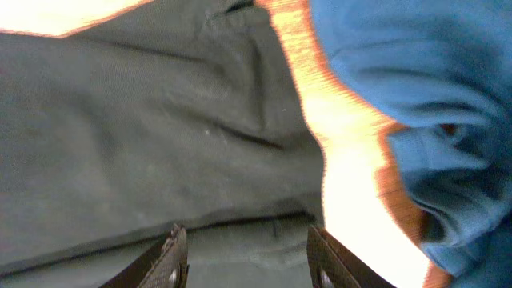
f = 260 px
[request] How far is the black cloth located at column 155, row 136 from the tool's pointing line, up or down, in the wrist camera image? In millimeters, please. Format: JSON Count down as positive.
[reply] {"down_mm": -5}
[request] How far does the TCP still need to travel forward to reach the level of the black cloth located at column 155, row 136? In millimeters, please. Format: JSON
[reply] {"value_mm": 84}
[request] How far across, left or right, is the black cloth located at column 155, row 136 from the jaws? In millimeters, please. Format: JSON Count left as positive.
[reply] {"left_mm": 65}
